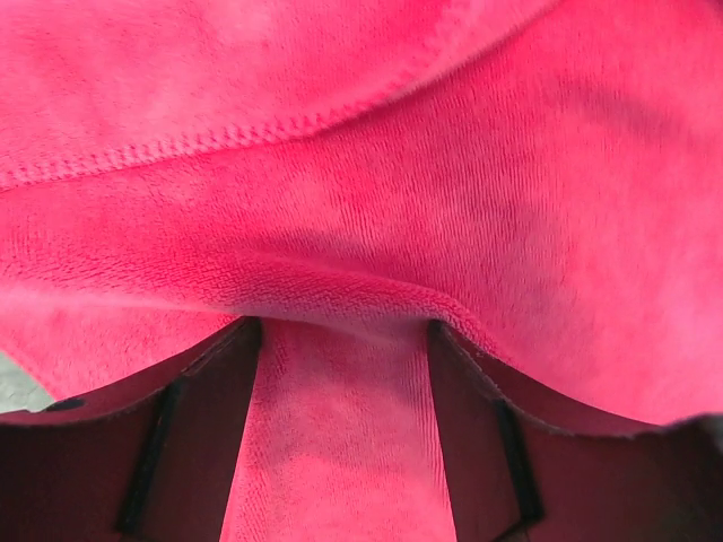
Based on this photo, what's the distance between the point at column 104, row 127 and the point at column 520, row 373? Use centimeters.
About 12.6 cm apart.
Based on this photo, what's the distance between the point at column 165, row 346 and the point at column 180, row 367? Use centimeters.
About 5.8 cm apart.
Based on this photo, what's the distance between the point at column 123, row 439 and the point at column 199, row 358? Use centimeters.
About 3.7 cm apart.
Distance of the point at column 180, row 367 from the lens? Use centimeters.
Depth: 9.7 cm.
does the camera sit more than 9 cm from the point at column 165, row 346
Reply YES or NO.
YES
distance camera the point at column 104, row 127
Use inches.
Depth: 4.8 in.
